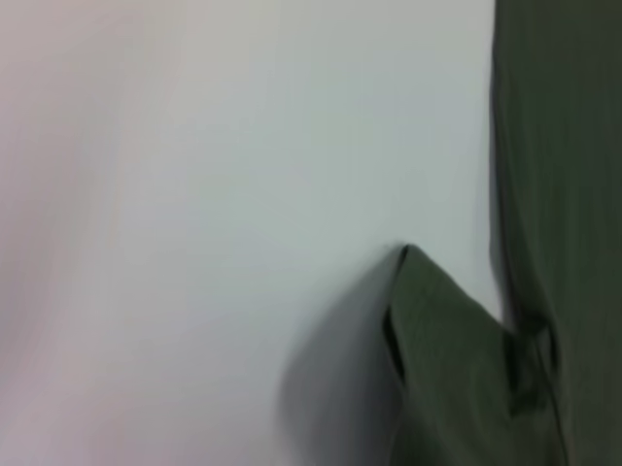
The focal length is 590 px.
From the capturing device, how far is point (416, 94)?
315mm

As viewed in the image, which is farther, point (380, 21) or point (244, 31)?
point (380, 21)

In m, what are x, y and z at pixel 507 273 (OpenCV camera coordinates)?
(0.107, 0.019, 0.314)

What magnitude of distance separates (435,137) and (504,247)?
2.73 inches

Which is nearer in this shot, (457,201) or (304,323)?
(304,323)

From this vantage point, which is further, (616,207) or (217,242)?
(616,207)

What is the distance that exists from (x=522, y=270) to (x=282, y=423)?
163 mm

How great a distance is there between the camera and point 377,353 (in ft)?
0.857

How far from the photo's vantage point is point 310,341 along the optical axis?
24.0cm

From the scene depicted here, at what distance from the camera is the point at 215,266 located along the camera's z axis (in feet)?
0.748

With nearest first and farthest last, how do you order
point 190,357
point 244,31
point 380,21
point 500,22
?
1. point 190,357
2. point 244,31
3. point 380,21
4. point 500,22

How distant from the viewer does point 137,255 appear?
0.719 ft

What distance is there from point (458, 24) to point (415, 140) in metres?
0.096

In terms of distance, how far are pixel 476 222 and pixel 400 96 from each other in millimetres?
77

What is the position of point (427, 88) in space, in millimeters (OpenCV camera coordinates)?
(66, -80, 320)

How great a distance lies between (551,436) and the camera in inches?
11.48

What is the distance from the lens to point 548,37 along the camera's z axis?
398 millimetres

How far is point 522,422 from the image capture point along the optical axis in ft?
0.952

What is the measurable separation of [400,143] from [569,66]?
177 mm

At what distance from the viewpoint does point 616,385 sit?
323 millimetres

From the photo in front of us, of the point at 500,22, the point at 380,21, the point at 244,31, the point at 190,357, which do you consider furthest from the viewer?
the point at 500,22

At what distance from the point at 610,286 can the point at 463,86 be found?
14.6 centimetres

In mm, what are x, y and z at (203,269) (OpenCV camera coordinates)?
(-38, 12, 225)
